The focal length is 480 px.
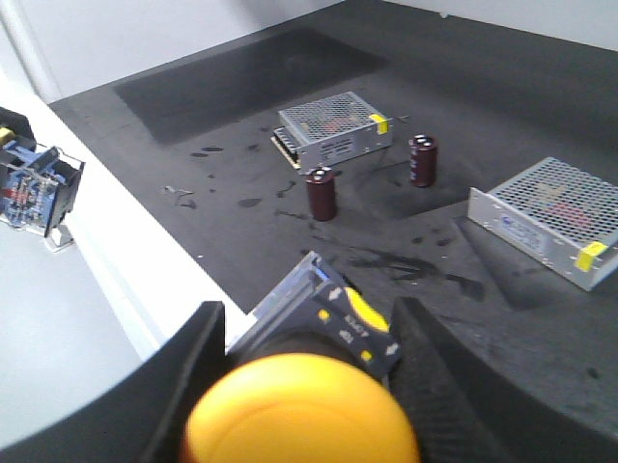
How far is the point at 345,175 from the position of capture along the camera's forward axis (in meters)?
0.57

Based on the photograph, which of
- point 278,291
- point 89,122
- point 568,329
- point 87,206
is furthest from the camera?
point 89,122

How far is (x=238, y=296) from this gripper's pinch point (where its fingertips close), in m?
0.33

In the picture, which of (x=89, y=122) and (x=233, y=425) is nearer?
(x=233, y=425)

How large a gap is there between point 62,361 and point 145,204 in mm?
1164

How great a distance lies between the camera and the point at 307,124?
1.970ft

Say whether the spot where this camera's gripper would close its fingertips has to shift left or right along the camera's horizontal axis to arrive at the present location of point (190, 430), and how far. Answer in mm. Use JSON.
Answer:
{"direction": "left", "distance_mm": 17}

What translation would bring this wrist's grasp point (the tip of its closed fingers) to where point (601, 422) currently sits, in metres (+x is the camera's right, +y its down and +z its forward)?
(0.195, 0.108, 0.201)

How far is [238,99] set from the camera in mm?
765

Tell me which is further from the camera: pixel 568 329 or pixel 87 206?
pixel 87 206

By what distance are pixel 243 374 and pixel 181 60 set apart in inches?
36.47

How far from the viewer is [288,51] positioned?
91.2 cm

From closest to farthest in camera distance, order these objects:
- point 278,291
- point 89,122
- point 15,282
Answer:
point 278,291 → point 89,122 → point 15,282

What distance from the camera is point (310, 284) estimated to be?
0.384ft

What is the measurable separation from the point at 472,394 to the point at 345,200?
0.46 metres

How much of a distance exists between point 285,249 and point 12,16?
0.56m

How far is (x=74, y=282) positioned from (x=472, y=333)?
1670mm

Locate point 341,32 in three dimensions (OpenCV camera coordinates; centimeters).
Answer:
(6.5, -36.9, 96.6)

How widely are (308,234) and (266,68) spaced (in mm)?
467

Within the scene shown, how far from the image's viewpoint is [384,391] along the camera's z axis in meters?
0.08

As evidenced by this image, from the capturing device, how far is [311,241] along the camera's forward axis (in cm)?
48.8

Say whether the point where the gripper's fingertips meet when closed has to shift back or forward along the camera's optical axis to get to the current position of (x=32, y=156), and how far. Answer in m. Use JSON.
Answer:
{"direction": "forward", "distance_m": 0.111}

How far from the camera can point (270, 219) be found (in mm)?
521

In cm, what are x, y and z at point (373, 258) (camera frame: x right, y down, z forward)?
(6.2, 4.2, 46.1)

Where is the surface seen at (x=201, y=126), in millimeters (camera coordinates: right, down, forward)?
(-159, -131, 707)

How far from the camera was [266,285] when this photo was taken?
0.45 m

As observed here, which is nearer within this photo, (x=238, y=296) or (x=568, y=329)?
(x=568, y=329)
